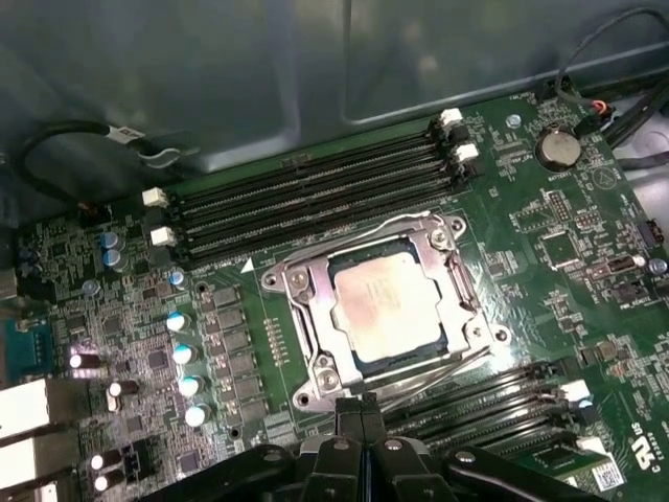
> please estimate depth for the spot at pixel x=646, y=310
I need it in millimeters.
195 millimeters.
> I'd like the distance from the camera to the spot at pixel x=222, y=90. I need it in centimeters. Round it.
16 centimeters.
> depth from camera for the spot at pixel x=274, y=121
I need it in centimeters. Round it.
19 centimeters.
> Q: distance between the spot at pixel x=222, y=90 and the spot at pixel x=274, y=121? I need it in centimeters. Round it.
3 centimeters.
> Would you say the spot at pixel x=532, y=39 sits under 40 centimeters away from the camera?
Yes.
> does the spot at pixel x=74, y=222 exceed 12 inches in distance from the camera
No.
